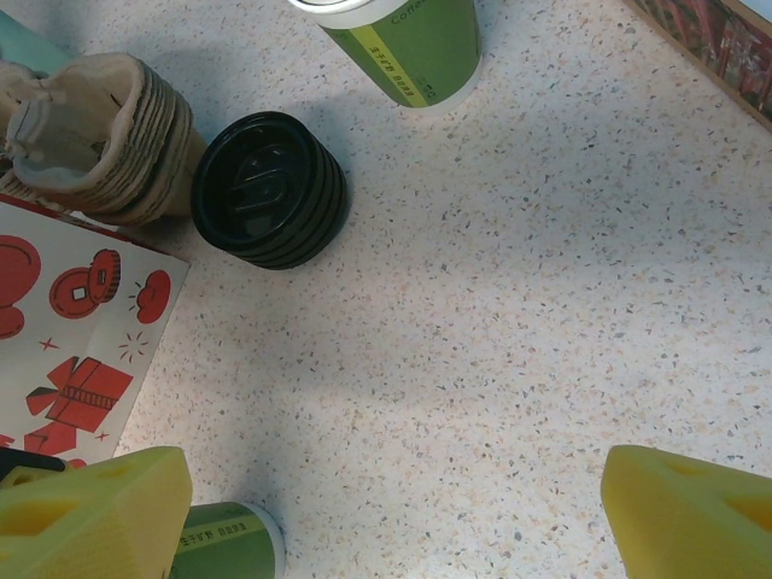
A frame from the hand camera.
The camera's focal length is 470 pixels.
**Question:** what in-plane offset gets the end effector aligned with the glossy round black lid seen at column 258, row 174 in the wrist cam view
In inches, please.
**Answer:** left by 3.4 in and up by 0.3 in

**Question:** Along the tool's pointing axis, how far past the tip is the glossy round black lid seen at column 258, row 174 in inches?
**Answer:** 9.4 in

